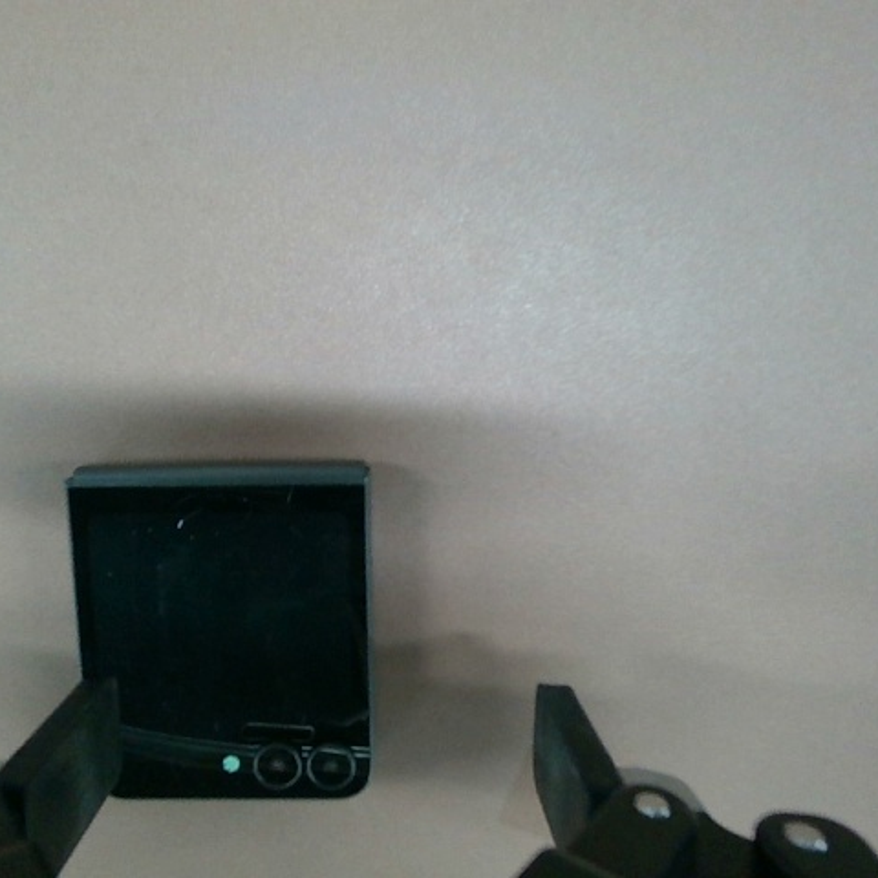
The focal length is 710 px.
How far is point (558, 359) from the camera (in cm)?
17.8
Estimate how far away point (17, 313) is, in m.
0.18
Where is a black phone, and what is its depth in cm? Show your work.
Location: (222, 575)
Endpoints: (218, 463), (221, 796)
Apparent span = sqrt((221 - 218)^2 + (796 - 463)^2) = 333 px
True span: about 8.0 cm
Distance = focal length * true span / apparent span = 710 * 8.0 / 333 = 17.1 cm
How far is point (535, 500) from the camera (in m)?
0.18
